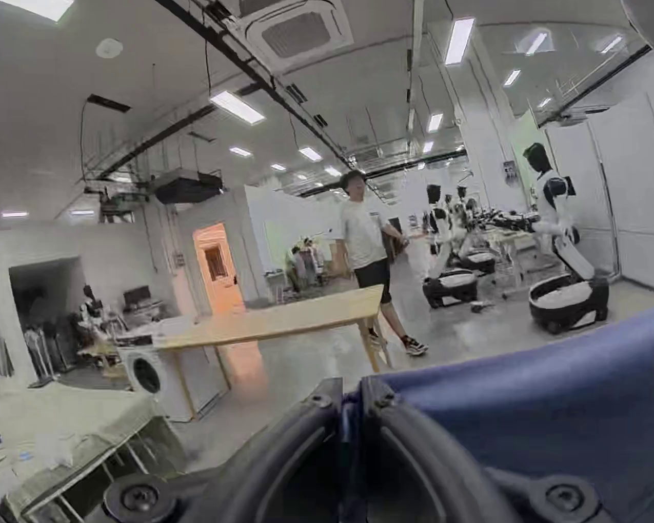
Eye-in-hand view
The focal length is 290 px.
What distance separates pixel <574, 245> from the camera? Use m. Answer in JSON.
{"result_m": 1.84}

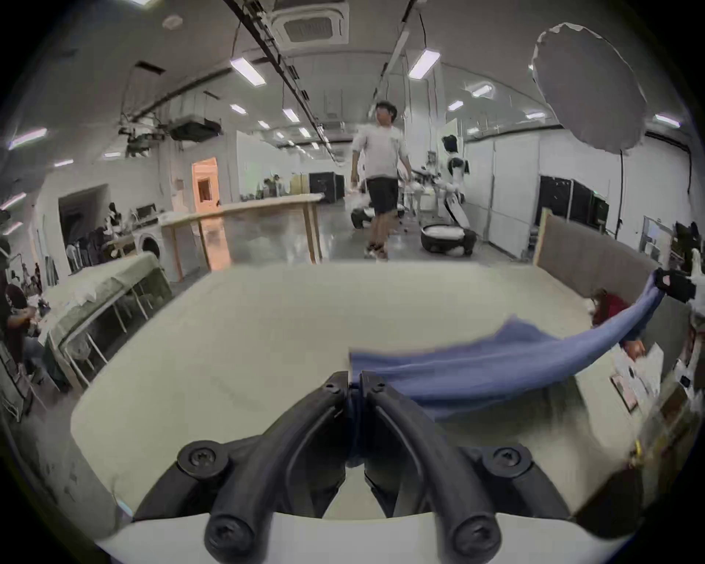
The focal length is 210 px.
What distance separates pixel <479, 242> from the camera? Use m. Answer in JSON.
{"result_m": 3.06}

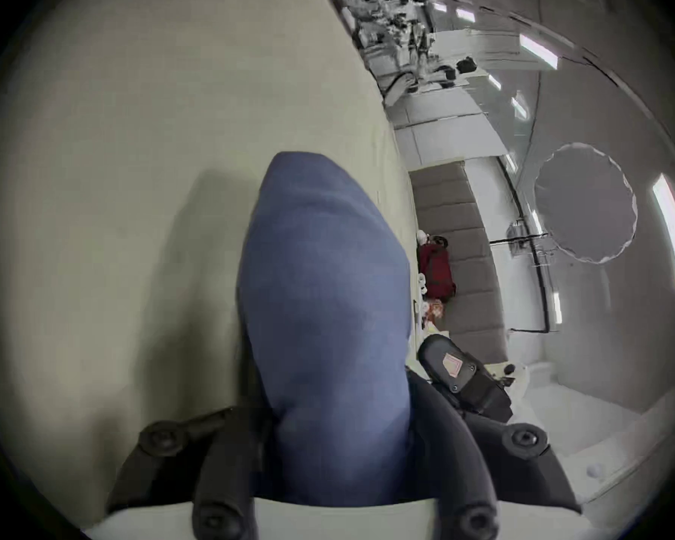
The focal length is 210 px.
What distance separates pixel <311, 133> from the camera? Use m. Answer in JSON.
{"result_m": 0.16}

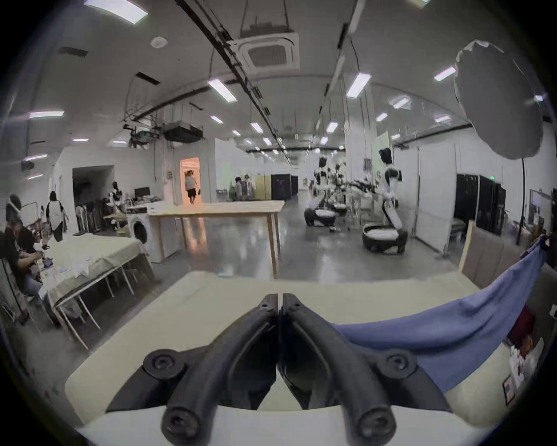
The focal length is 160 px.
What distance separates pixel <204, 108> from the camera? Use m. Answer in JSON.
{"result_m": 6.38}

